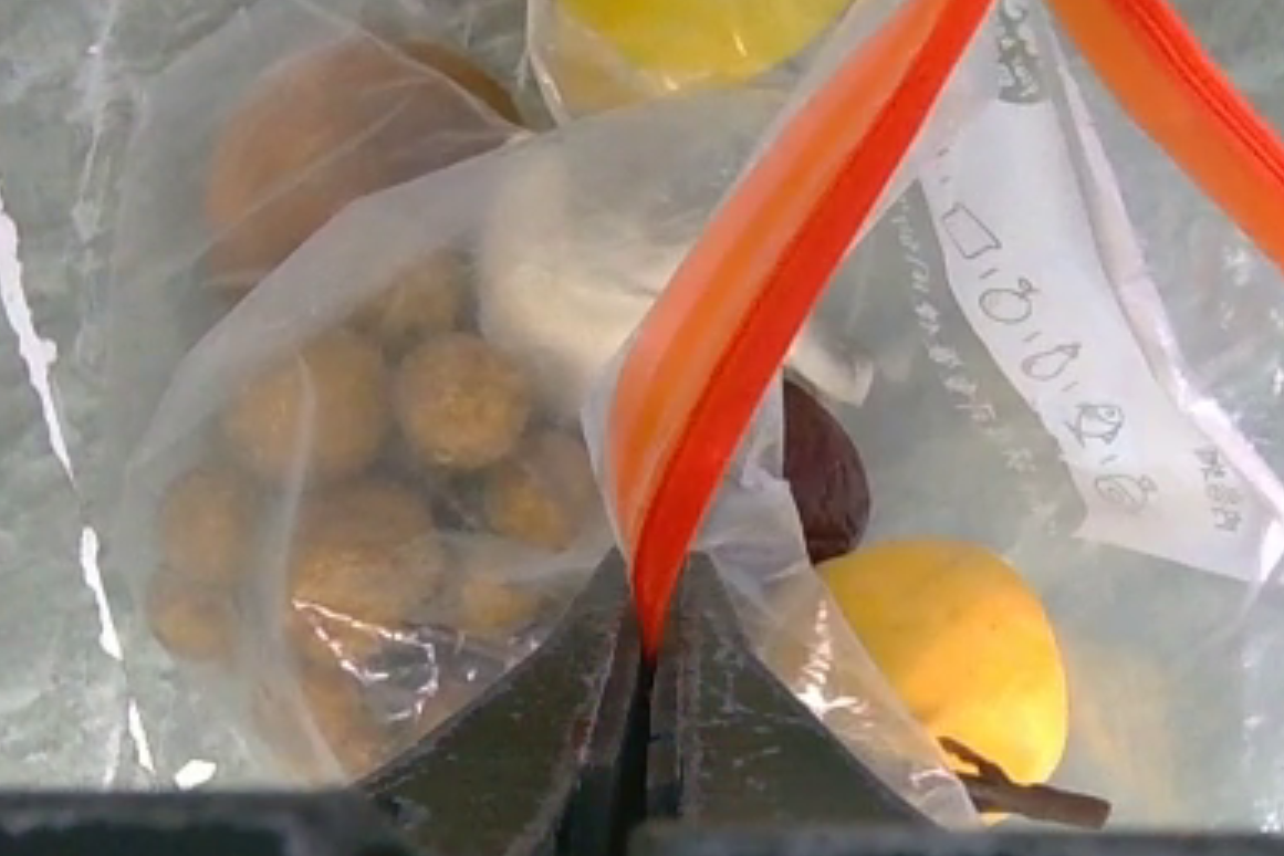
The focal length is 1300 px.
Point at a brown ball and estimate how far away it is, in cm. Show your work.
Position in the image: (462, 399)
Opposite edges: (396, 403), (529, 403)
Apparent size = 529 - 396 = 133 px
Actual size ≈ 2.4 cm
Depth = focal length * actual size / apparent size = 1300 * 2.4 / 133 = 23.5 cm
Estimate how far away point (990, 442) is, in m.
0.36
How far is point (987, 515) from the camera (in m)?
0.37
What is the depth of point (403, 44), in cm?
28.5
